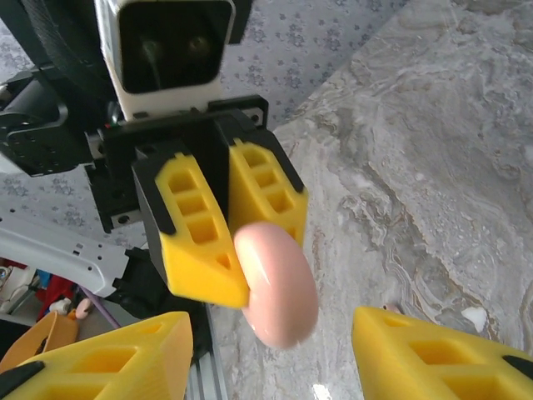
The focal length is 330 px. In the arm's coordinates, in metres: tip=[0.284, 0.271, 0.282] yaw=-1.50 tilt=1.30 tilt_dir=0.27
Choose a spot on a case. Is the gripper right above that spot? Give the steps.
Case: at (279, 283)
Where the gripper would land: below the image
Error right in the image: about 0.001 m
Error up in the image: about 0.013 m
Image right, in the arm's axes = (cos(yaw), sin(yaw)) = (cos(-1.50), sin(-1.50)) = (0.071, -0.997)
Image up, in the arm's axes = (-sin(yaw), cos(yaw)) = (0.997, 0.071)
Move = error right * image right + error up * image up = 0.001 * (0.071, -0.997) + 0.013 * (0.997, 0.071) = (0.013, 0.000) m
New position = tip + move = (0.284, 0.271) + (0.013, 0.000) = (0.297, 0.271) m
Length of the move = sqrt(0.013^2 + 0.000^2) = 0.013 m
Lined up (within 0.02 m)? 0.013 < 0.02, so yes
